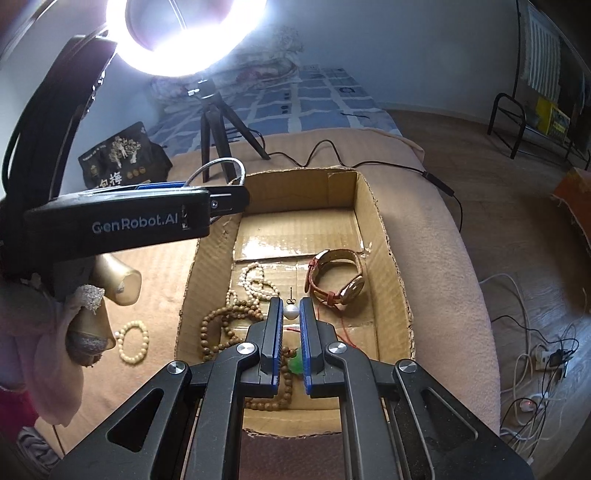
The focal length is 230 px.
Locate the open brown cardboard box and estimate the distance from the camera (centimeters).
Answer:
(384, 251), 19.2 centimeters

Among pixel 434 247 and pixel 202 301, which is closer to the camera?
pixel 202 301

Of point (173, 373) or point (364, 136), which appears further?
point (364, 136)

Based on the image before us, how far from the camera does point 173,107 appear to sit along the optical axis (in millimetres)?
874

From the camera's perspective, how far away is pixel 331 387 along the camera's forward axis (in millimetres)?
66

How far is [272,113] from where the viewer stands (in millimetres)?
611

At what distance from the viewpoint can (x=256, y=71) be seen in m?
0.789

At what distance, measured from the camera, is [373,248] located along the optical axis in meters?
0.219

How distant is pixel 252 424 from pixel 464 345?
22.0cm

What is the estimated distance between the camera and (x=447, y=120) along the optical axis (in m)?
1.148

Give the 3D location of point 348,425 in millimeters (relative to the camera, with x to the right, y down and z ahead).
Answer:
(16, 50, 47)

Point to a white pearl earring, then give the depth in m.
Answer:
(291, 312), 0.118 m

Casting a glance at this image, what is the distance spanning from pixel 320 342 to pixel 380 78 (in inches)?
65.04

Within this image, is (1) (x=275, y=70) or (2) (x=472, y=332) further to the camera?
(1) (x=275, y=70)

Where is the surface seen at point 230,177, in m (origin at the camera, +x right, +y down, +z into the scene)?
(-0.092, -0.103, 0.327)

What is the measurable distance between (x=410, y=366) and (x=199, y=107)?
1111 millimetres

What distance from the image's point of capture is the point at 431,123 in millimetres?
1126

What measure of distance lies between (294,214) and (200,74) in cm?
97.8

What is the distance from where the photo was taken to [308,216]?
0.966 ft
